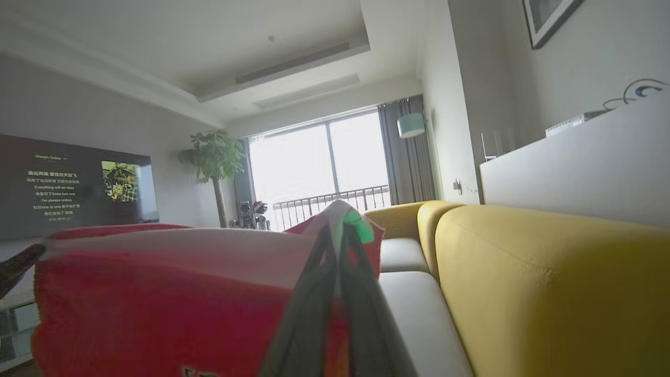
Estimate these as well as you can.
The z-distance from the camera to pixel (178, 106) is 319 centimetres.
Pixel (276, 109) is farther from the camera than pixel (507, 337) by 344 centimetres.
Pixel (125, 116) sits 257 centimetres from the camera.
